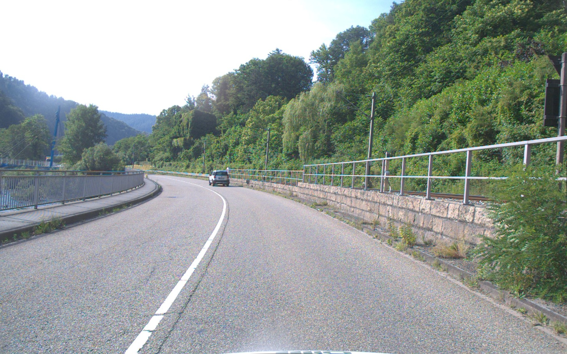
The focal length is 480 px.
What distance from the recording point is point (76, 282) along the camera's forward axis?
6.49 meters

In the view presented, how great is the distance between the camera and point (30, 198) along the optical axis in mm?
14723

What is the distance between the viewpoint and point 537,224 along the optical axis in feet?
19.6

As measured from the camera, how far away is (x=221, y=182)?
49.7 metres

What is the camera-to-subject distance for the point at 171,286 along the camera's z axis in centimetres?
636

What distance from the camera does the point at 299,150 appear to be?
62.1 meters

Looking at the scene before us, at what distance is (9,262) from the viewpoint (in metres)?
7.76

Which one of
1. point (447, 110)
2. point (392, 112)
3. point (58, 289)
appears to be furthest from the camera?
point (392, 112)

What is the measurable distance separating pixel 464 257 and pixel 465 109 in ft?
82.5

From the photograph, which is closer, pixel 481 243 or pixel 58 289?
pixel 58 289

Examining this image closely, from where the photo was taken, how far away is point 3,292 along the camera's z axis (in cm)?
587

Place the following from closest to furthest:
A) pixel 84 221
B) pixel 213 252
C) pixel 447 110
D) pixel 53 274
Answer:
pixel 53 274, pixel 213 252, pixel 84 221, pixel 447 110

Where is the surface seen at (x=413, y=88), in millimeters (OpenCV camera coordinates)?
(12986, -8379, 49193)

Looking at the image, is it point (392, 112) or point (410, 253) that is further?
point (392, 112)

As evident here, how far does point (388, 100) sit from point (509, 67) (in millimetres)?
23134

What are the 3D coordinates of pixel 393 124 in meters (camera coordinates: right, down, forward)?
(10.45, -4.68, 47.47)

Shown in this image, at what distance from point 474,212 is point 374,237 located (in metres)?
3.59

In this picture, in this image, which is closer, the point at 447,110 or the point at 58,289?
the point at 58,289

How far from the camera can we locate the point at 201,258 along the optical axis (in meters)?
8.60

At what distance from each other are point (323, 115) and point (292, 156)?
36.7ft

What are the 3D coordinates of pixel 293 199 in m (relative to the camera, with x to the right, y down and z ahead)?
(0.30, 1.47, 28.59)

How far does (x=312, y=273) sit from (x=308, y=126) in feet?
181

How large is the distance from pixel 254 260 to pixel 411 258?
9.65 feet
